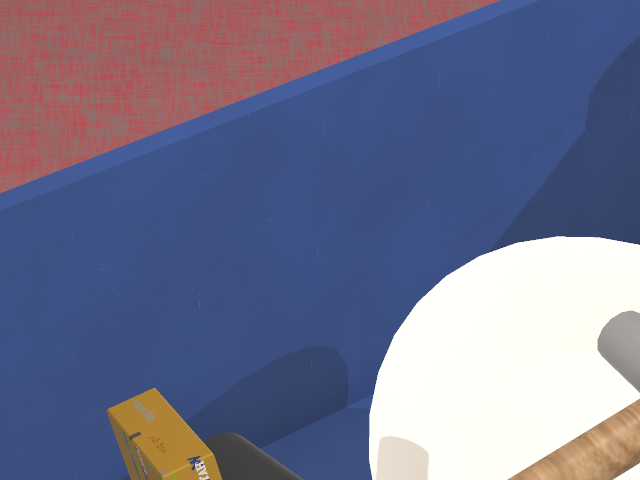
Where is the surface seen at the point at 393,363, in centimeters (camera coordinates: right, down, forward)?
(3.6, 6.0, 119.0)

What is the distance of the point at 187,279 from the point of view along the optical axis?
1.188 meters

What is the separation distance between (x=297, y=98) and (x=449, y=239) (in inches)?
6.68

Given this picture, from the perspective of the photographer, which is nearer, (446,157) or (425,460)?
(425,460)

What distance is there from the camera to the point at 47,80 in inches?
107.72

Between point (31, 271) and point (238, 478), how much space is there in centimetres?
15.0

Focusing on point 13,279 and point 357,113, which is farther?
point 357,113

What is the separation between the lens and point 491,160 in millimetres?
1295

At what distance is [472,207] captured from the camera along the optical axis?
4.283 ft

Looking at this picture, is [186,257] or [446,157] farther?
[446,157]

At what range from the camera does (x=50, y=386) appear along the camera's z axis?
1.164 m

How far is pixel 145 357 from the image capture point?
1.197 metres

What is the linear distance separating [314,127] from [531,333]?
157mm

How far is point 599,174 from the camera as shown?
4.479 ft

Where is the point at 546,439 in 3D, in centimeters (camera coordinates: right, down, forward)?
(11.2, 9.9, 121.5)

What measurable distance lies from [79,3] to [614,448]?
1.870m

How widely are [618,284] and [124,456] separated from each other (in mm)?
280

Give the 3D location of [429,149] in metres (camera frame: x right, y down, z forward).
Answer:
(0.056, -0.046, 1.257)

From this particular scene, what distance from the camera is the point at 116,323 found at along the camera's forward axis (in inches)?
46.11

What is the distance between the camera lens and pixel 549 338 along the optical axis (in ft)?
4.075

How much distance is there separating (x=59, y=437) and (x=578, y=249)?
0.282m
